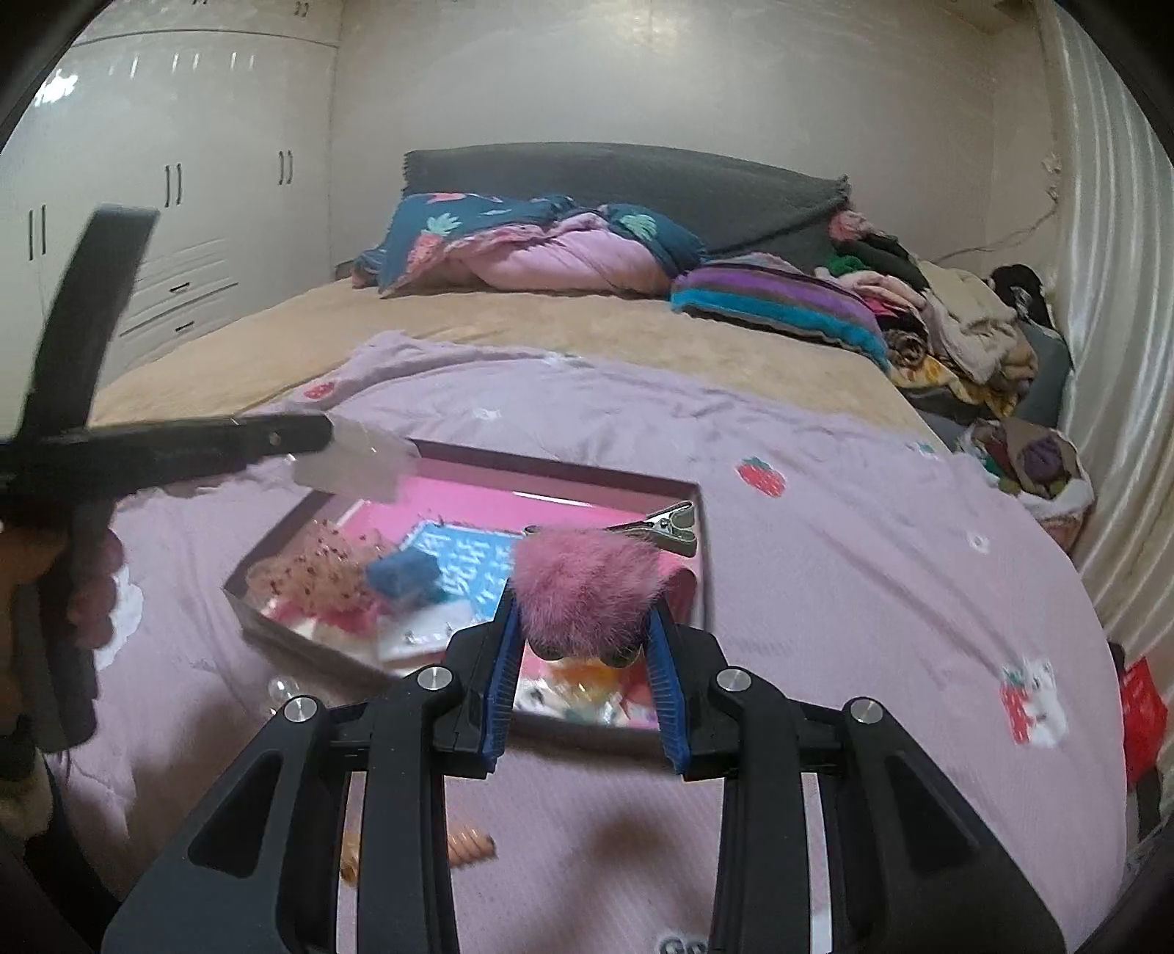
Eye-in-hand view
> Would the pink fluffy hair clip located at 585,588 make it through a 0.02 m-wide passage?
No.
